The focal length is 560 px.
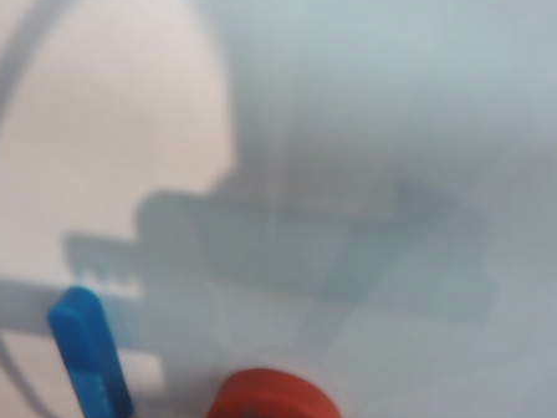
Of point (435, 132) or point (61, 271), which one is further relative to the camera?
point (61, 271)

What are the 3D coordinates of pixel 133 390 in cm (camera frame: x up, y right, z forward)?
(-3.3, -2.6, 10.5)

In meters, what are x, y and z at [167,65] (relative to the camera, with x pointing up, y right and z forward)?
(0.018, -0.014, 0.074)

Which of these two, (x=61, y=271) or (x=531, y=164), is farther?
(x=61, y=271)

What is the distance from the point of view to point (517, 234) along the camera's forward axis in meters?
0.074

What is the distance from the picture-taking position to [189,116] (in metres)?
0.077

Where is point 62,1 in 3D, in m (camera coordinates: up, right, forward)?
(0.026, -0.027, 0.074)

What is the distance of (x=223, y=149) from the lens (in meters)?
0.078

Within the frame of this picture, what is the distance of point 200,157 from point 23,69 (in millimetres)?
26

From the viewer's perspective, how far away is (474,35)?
0.210 ft

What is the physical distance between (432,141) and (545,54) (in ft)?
0.053

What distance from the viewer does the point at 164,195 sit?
84 millimetres

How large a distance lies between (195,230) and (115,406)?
0.042 meters

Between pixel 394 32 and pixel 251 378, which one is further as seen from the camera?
pixel 251 378

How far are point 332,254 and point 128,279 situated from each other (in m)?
0.034

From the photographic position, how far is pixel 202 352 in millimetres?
97

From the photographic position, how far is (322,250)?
3.23 inches

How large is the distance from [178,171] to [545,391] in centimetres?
6.5

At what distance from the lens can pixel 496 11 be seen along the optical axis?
0.204 ft

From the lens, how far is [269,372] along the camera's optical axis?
9.5 cm

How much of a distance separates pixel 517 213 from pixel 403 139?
0.018 m
